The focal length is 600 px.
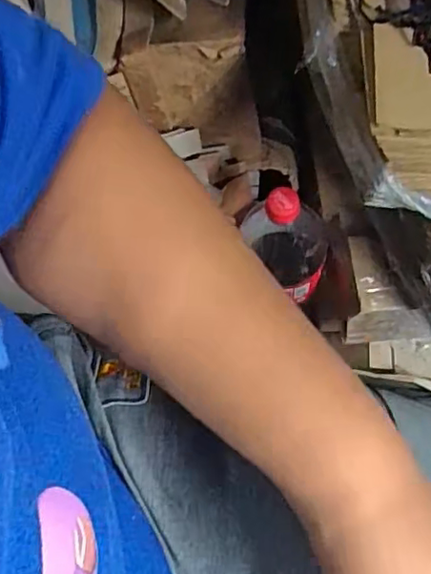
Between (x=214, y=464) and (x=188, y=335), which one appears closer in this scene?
(x=188, y=335)

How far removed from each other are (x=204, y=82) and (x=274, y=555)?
0.407 metres

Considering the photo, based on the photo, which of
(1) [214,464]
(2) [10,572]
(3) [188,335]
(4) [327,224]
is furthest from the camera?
(4) [327,224]

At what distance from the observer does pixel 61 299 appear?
248 mm

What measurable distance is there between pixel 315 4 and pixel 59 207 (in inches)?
11.85

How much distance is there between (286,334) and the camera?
22.1 centimetres

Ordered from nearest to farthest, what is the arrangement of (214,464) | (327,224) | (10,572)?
1. (10,572)
2. (214,464)
3. (327,224)

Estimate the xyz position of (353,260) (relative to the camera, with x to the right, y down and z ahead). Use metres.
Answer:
(0.144, -0.027, 0.616)

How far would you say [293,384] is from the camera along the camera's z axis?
21.4 centimetres

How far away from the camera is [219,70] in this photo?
1.740 ft

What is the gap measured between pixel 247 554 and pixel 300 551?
0.026 m

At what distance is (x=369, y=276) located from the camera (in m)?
0.598

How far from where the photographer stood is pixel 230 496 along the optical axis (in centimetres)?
29.3

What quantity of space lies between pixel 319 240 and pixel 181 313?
0.440 m

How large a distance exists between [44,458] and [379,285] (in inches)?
17.85

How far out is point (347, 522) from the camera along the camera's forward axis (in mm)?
207

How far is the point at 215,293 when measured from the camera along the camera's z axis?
228 mm

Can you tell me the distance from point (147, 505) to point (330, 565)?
10.9 cm

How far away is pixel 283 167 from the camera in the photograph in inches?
25.58

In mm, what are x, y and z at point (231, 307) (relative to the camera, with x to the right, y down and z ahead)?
(6, 8, 226)

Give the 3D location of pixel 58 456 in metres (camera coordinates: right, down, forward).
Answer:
(-0.053, 0.058, 0.210)
